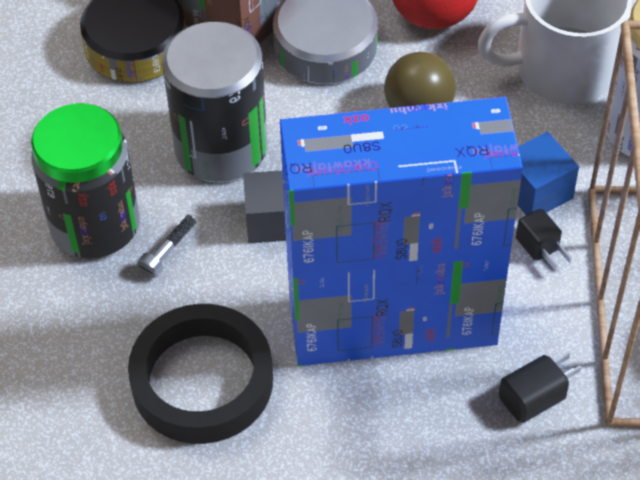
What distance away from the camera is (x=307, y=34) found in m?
1.31

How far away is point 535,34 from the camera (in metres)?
1.27

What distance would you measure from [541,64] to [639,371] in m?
0.27

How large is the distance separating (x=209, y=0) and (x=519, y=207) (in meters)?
0.30

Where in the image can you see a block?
(264, 206)

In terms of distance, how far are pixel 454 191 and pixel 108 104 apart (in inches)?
15.71

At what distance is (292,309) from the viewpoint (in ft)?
3.79

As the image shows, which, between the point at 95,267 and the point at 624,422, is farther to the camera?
the point at 95,267

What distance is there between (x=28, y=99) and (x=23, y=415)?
29.3cm

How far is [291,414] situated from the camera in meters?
1.15

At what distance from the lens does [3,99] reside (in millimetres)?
1322

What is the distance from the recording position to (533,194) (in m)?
1.22

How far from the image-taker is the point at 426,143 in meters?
1.02

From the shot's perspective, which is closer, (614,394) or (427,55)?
(614,394)

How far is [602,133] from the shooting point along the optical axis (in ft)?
3.93

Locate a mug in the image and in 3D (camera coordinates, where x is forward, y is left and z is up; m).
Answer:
(560, 52), at (1.264, -0.187, 0.145)

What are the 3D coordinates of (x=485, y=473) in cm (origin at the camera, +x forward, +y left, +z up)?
(112.1, -11.4, -16.1)

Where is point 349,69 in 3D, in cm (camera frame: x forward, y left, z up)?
(131.3, -2.4, 13.7)

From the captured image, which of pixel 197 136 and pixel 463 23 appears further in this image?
pixel 463 23
